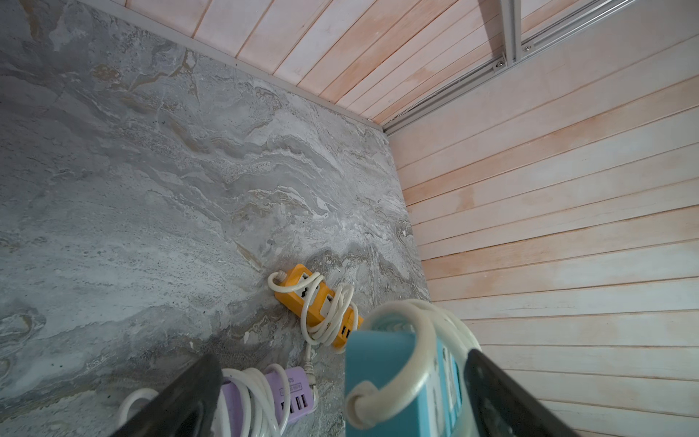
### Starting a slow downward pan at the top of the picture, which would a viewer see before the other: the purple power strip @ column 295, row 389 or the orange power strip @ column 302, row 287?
the orange power strip

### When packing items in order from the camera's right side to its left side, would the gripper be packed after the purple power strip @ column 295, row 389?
no

